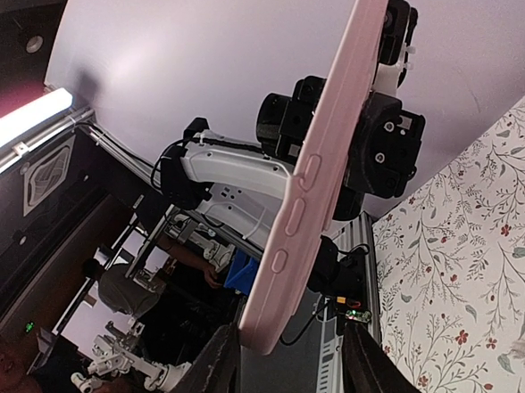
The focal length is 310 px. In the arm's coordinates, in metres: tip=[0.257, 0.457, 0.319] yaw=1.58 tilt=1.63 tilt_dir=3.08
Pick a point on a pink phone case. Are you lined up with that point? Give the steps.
Pink phone case: at (314, 184)
Spot straight below the gripper: (291, 339)
Offset right in the image ≈ 0.042 m
Offset up in the image ≈ 0.017 m
Image right, in the arm's axes = (cos(yaw), sin(yaw)) = (cos(1.58), sin(1.58)) = (-0.009, 1.000)
Image up, in the arm's axes = (-sin(yaw), cos(yaw)) = (-1.000, -0.009)
Move = offset right × image right + offset up × image up = 0.042 × (-0.009, 1.000) + 0.017 × (-1.000, -0.009) = (-0.017, 0.042) m
Target = tip + move = (0.257, 0.457) + (-0.017, 0.042) = (0.240, 0.499) m
Length of the move = √((-0.017)² + 0.042²) = 0.045 m
Lined up (within 0.02 m)? 0.045 ≥ 0.02, so no
